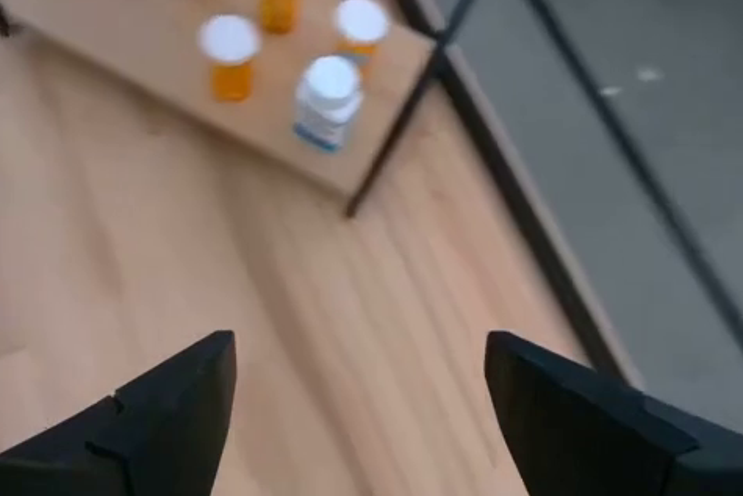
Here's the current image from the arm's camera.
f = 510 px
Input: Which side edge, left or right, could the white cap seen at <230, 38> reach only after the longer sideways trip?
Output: right
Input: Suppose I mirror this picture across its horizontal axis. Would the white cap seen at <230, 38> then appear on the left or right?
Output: left
